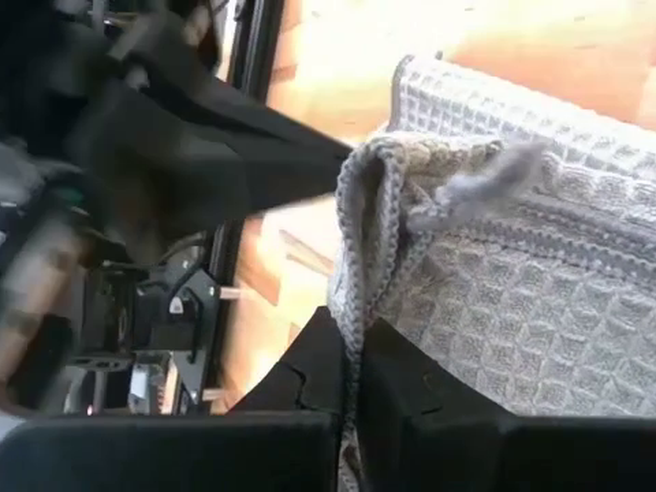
depth reading for the towel seen at 356,274 (cm): 8.8
the spot at pixel 584,226 compared to the spot at pixel 340,343, nearer: spot at pixel 340,343
the spot at pixel 433,175 observed depth (cm): 10.4
the spot at pixel 412,70 vs the spot at pixel 284,265 closest: spot at pixel 412,70
the spot at pixel 166,350 depth (cm): 43.0
depth to the spot at pixel 425,105 (cm): 19.1
the towel seen at 356,274 to the spot at pixel 584,226 straight line (cm): 7.1
